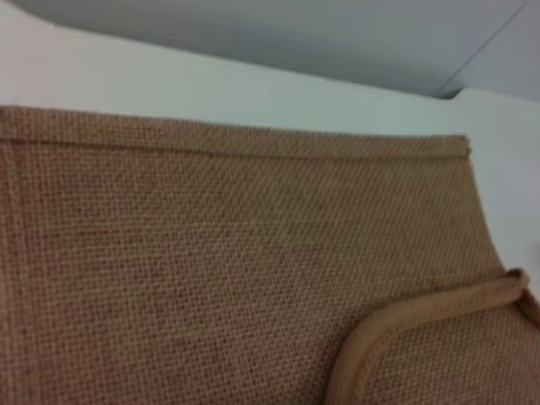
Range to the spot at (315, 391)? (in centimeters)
About 18.7 cm
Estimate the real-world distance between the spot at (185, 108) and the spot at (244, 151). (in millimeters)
About 35 mm
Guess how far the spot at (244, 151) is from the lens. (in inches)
About 8.7 in
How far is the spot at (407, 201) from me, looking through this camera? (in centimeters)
About 26.0 cm
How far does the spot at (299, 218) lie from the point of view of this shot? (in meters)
About 0.221 m
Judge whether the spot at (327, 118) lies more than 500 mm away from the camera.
Nope
